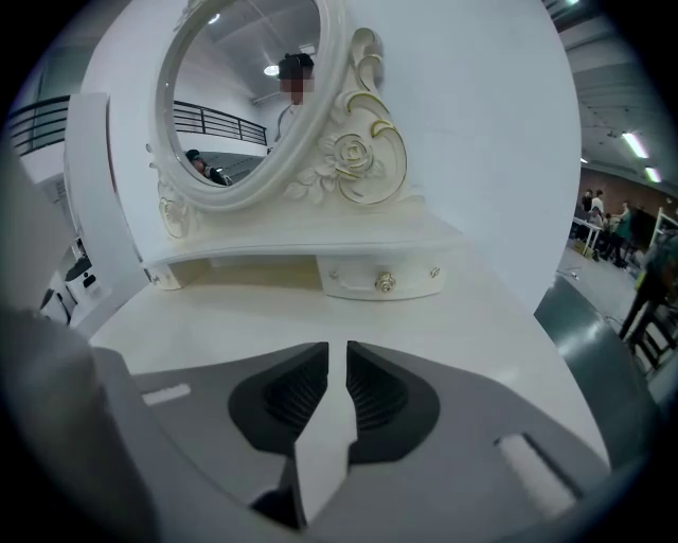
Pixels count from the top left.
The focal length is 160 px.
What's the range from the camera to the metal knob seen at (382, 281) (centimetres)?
21
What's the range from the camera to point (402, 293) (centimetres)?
22
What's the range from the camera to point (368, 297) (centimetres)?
23
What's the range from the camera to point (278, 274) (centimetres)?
33
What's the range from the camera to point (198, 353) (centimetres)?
18
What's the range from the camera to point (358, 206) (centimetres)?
28
